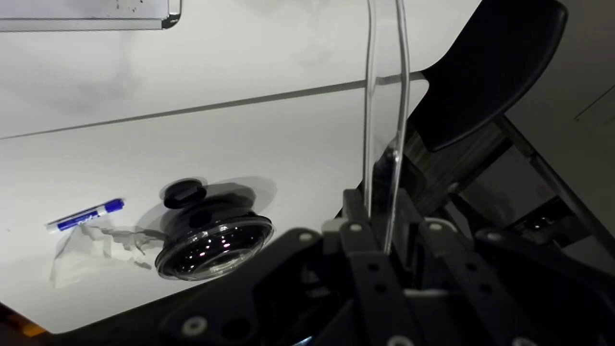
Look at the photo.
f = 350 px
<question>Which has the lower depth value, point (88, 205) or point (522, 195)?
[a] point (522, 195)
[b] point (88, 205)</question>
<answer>[b] point (88, 205)</answer>
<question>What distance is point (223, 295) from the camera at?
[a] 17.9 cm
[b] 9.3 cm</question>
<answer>[b] 9.3 cm</answer>
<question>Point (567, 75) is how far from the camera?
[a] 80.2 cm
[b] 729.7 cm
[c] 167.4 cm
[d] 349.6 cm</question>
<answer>[c] 167.4 cm</answer>
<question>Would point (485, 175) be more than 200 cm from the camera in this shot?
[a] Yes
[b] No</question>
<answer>[a] Yes</answer>
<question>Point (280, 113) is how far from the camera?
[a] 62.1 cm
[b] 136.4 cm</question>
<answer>[a] 62.1 cm</answer>
